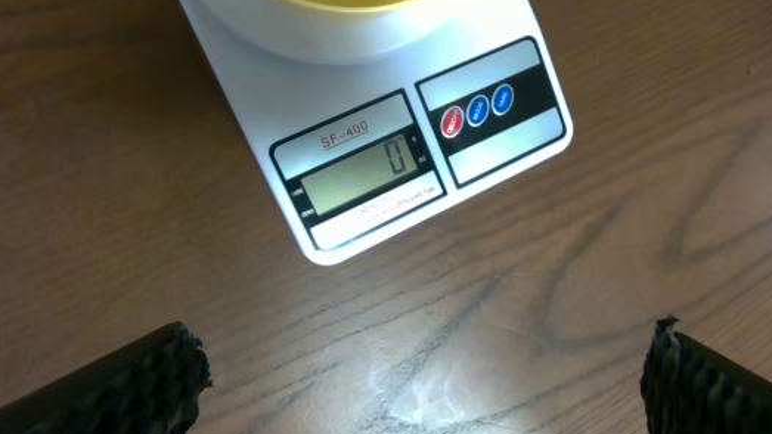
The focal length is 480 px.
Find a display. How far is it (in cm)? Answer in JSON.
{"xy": [383, 164], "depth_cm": 22.4}
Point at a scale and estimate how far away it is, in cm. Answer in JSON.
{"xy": [399, 107], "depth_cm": 22.4}
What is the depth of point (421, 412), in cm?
24.5
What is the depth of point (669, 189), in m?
0.283
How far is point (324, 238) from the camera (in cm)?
21.9
